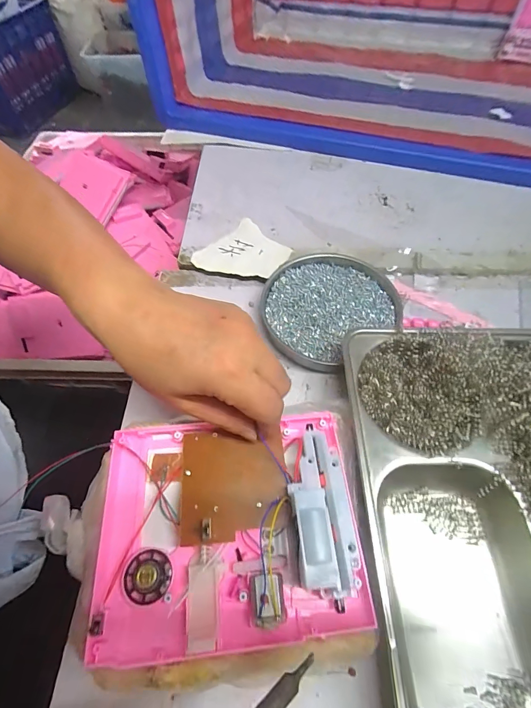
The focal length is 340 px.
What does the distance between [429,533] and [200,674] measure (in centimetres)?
17.5

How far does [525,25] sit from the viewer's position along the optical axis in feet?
1.990

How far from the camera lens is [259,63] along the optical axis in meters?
0.644

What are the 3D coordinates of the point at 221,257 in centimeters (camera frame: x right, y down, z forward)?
(-5.1, -11.2, 39.2)

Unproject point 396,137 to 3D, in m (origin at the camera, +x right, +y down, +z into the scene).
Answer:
(0.194, -0.322, 0.502)

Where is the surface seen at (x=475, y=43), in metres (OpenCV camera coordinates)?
(0.401, -0.595, 0.648)

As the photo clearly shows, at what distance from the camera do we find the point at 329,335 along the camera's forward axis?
0.339 m

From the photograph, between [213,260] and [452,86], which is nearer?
[213,260]

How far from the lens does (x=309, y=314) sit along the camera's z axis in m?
0.353

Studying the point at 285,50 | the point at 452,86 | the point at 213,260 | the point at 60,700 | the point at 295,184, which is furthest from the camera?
the point at 285,50

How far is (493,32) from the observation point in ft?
2.080

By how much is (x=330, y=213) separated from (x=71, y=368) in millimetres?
515

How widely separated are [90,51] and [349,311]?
224.3 centimetres

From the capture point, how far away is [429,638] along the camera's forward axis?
0.219 meters

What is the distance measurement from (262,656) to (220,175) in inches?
20.56

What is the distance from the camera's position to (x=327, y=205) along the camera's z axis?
441 millimetres

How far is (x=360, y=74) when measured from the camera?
61.4cm

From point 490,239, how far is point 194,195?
14.77 inches

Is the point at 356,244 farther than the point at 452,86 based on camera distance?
No

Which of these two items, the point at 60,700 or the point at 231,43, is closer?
the point at 60,700

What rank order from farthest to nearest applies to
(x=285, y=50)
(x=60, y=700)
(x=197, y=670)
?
(x=285, y=50) > (x=60, y=700) > (x=197, y=670)

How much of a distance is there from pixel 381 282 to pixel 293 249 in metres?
0.110

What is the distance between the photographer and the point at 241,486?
9.22 inches
